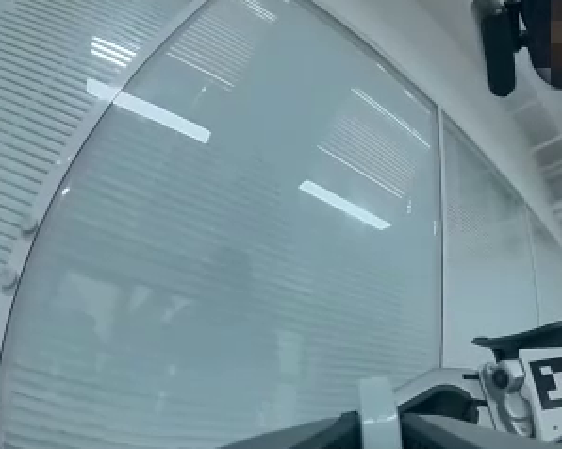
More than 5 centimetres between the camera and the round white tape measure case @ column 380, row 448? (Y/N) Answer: Y
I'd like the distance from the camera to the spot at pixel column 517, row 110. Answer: approx. 192.7 centimetres
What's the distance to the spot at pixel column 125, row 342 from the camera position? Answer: approx. 48.7 centimetres
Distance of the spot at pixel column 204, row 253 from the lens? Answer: approx. 60.4 centimetres
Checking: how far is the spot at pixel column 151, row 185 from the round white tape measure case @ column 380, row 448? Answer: approx. 62.8 centimetres
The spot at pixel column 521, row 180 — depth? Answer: approx. 167.4 centimetres
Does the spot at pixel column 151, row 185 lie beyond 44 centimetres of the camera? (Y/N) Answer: Y
